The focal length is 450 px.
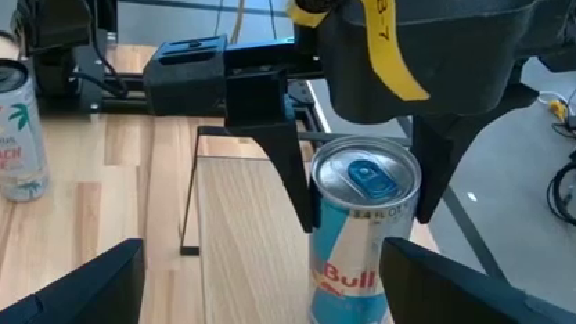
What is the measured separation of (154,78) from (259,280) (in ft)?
0.624

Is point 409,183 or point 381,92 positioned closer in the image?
point 381,92

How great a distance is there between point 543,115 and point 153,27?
7.213 feet

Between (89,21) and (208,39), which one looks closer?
(208,39)

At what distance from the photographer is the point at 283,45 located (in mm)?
196

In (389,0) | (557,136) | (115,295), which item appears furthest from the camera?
(557,136)

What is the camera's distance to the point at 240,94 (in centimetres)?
18.4

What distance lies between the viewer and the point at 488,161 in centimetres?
225.8

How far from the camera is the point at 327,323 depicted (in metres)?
0.284

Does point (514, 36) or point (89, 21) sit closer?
point (514, 36)

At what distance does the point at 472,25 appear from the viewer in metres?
0.133

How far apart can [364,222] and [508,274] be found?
1.776 meters

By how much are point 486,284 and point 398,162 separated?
0.496 ft

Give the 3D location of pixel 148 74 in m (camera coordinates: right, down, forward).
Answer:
(-0.056, -0.035, 0.175)

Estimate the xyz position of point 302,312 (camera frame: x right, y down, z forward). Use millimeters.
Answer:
(9, 104, 311)

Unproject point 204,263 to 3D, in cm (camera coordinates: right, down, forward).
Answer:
(-6.1, 7.3, 31.8)

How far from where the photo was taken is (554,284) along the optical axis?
179.4 cm

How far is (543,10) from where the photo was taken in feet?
0.525

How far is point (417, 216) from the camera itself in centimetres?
23.9

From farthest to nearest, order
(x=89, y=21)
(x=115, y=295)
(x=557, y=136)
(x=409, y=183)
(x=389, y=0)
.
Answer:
1. (x=557, y=136)
2. (x=89, y=21)
3. (x=409, y=183)
4. (x=389, y=0)
5. (x=115, y=295)

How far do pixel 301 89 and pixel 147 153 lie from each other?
0.889ft

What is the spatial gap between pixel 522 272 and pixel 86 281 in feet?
6.513

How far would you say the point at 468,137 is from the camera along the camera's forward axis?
210 millimetres
